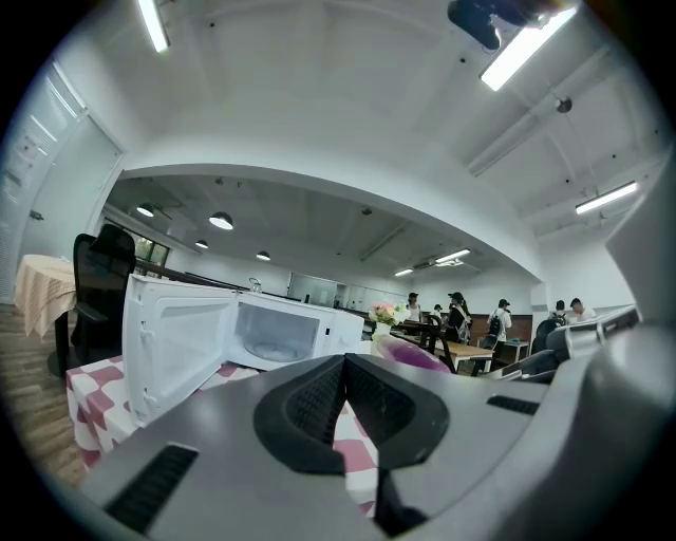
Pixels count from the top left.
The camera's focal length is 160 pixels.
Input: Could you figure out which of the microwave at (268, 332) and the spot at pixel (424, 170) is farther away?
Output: spot at pixel (424, 170)
